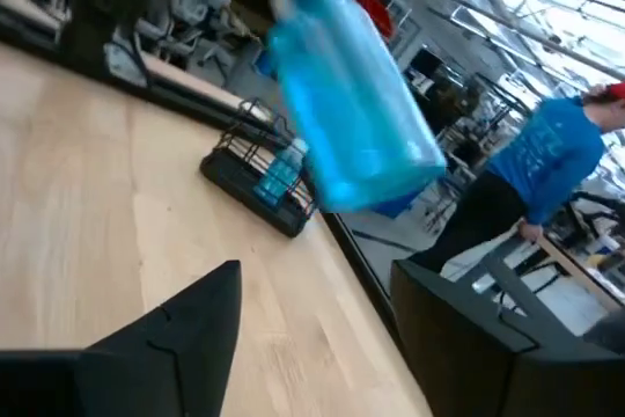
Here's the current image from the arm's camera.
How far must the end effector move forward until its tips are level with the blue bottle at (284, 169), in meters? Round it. 0.36
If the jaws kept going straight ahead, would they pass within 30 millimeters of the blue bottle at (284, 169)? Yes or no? No
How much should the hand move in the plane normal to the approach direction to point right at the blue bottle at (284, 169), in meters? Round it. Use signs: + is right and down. -0.01, 0.06
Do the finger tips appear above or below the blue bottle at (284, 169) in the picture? Below
